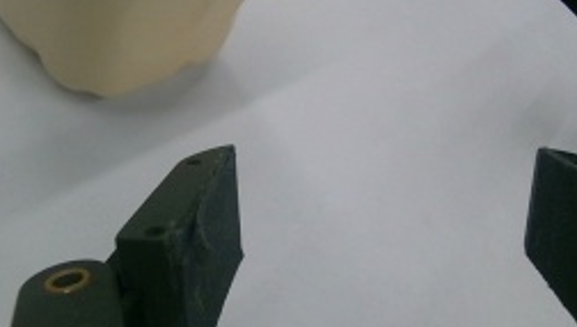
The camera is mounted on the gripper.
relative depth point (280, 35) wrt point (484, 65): -7.4cm
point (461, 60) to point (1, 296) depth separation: 18.0cm
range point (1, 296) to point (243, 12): 17.9cm
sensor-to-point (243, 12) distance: 27.1cm
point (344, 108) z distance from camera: 26.4cm
